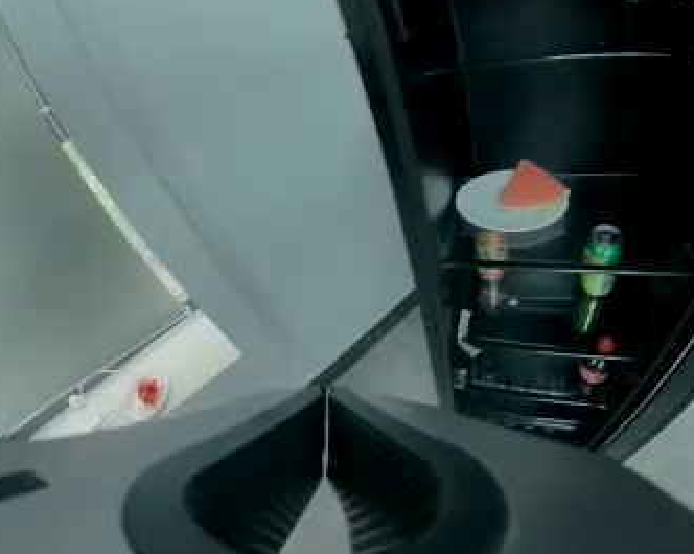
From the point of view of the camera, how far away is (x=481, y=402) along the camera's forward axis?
798 millimetres

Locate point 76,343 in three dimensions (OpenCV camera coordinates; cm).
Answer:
(-72.1, 20.0, 68.9)

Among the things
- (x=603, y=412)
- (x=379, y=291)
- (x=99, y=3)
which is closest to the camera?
(x=99, y=3)

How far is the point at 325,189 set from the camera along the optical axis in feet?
2.547

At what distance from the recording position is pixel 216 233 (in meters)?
0.655

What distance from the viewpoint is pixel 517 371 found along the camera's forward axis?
74.5 cm

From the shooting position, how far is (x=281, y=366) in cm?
92.7

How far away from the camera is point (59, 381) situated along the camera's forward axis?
2.269 ft

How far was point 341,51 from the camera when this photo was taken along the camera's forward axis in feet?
2.097

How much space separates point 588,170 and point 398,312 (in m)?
0.822

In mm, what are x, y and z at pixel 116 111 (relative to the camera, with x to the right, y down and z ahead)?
(-416, -287, 438)

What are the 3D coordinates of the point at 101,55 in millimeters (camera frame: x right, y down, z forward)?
(-429, -373, 378)

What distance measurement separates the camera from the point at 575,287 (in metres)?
0.549

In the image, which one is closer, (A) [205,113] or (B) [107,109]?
(B) [107,109]

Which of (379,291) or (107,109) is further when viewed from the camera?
(379,291)

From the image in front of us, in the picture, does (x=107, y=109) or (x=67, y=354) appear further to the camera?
(x=67, y=354)

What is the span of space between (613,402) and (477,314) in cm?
32.8

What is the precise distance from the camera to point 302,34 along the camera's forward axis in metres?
0.569

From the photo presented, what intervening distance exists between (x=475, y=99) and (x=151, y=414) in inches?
39.63

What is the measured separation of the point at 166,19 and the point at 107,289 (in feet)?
2.111

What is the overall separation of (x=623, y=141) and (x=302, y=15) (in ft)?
2.219

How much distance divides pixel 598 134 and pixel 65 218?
106.8cm

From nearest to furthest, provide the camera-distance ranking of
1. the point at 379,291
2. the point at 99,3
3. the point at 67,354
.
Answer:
the point at 99,3 → the point at 67,354 → the point at 379,291
